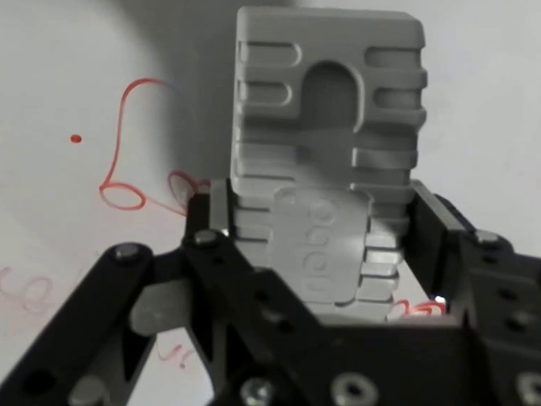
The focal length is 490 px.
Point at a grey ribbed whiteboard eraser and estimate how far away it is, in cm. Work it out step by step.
Pixel: (330, 114)
Edges: (231, 159), (413, 168)
Size in pixels = sqrt((413 - 231)**2 + (168 - 159)**2) = 182 px
Physical size ~ 5.5 cm
Depth = focal length * physical size / size in pixels = 490 * 5.5 / 182 = 14.8 cm
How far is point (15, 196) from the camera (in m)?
0.25
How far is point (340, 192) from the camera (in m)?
0.15
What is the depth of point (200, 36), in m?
0.24
